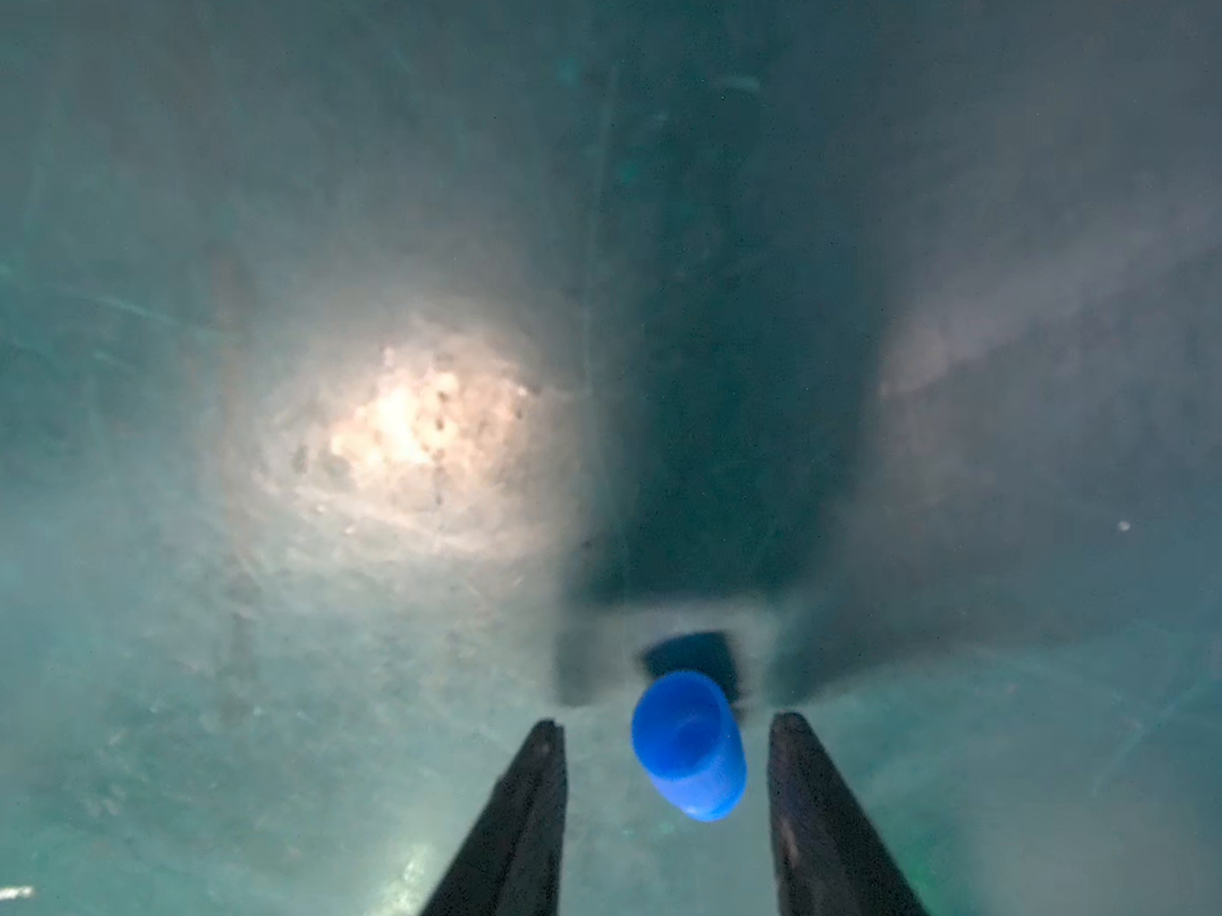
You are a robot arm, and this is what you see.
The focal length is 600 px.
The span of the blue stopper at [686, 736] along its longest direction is 0.02 meters.
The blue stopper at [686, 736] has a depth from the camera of 0.08 meters.
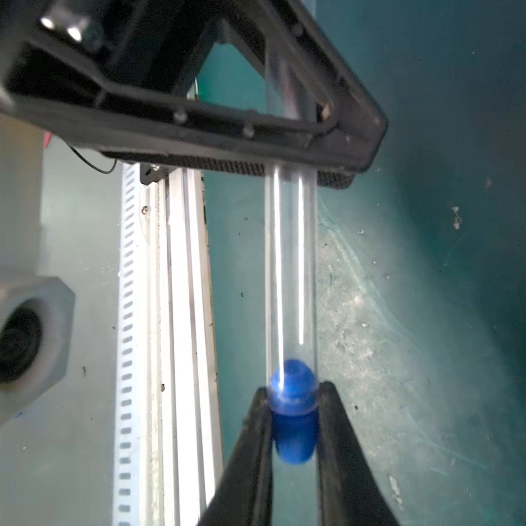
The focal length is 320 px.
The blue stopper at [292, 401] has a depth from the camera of 0.08 meters.
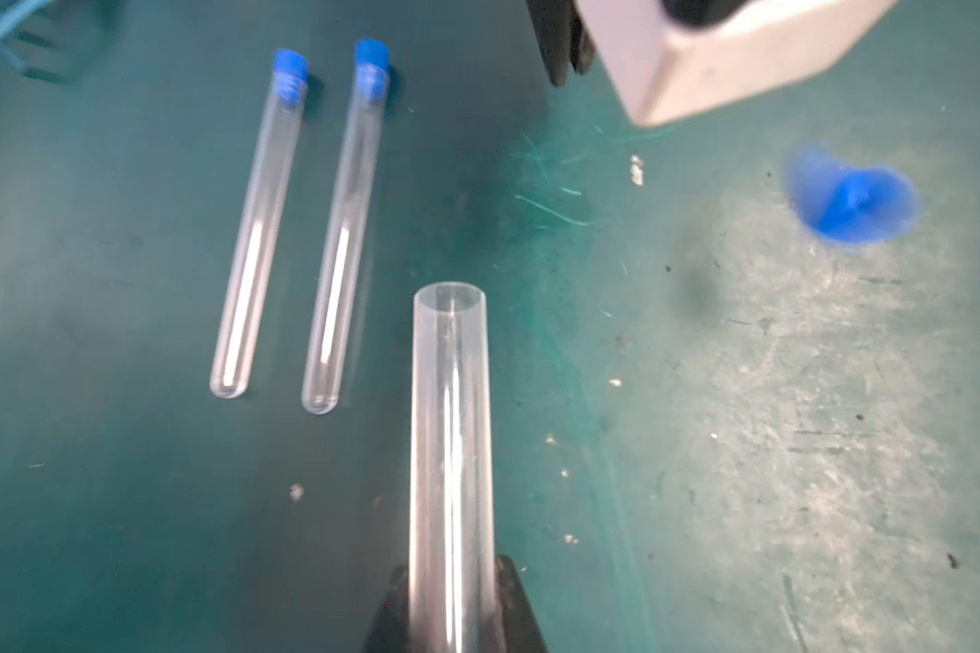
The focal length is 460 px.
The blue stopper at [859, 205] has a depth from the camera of 0.15 meters.
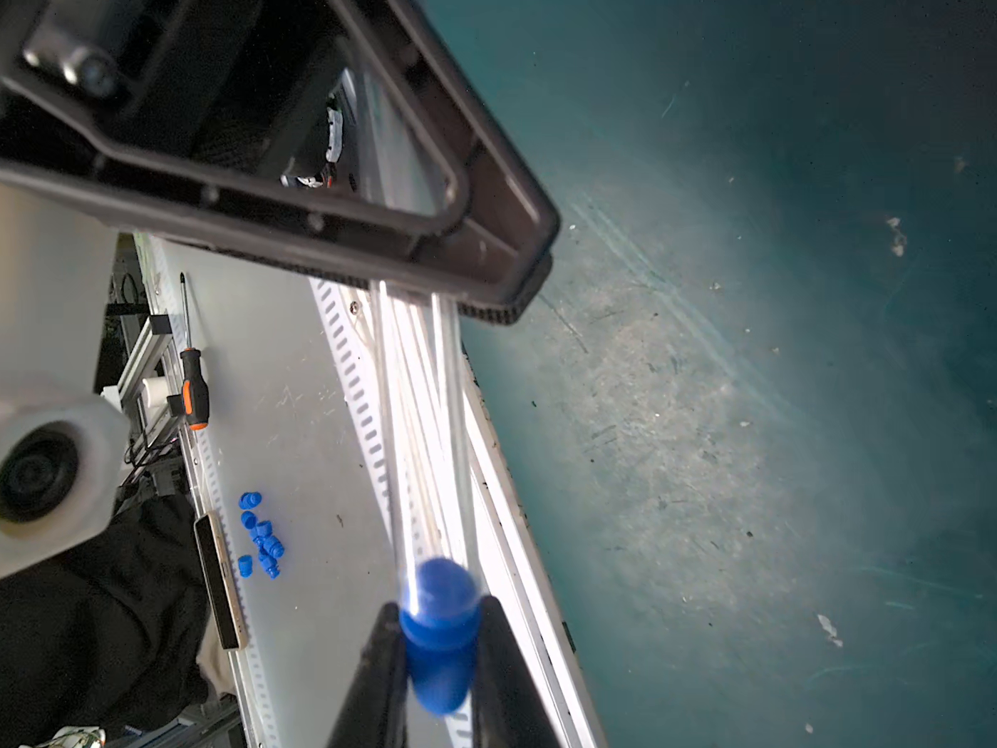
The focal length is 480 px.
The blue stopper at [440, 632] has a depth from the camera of 0.08 meters.
